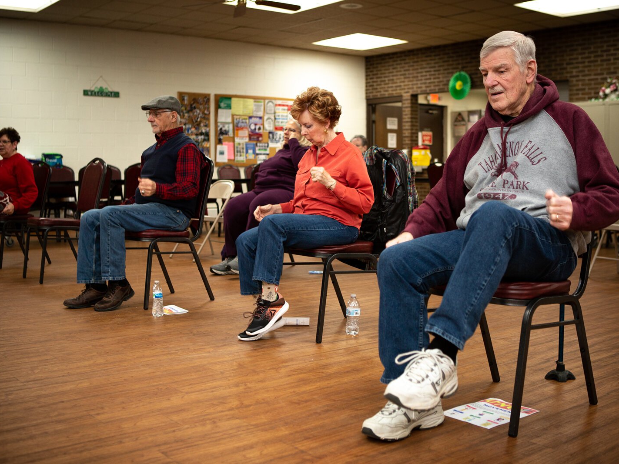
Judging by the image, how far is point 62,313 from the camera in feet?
12.1

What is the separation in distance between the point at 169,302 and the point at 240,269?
1150mm

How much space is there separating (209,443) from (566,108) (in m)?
1.46

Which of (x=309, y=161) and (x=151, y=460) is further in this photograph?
(x=309, y=161)

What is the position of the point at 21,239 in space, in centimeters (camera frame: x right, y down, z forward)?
(-249, 7, 568)

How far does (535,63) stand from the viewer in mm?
2036

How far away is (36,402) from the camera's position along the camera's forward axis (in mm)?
2185

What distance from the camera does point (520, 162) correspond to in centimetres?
201

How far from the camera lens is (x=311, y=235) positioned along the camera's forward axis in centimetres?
299

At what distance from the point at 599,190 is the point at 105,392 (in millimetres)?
1739

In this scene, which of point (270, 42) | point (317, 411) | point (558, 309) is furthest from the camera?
point (270, 42)

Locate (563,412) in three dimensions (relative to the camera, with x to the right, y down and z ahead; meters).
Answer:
(0.82, 0.58, 2.10)

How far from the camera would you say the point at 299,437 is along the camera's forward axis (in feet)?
6.14

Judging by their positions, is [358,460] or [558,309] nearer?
[358,460]

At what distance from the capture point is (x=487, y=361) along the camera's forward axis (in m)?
2.66

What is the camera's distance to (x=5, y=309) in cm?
382

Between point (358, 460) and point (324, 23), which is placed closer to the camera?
point (358, 460)

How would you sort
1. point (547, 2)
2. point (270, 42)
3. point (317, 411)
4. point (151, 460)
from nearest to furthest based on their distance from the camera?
1. point (151, 460)
2. point (317, 411)
3. point (547, 2)
4. point (270, 42)

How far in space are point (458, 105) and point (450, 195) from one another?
12787 millimetres

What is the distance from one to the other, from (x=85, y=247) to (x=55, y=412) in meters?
1.75

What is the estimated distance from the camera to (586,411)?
6.91 feet

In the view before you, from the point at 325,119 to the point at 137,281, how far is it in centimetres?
245

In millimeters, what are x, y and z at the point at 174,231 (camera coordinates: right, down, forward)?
(-801, -3, 3889)
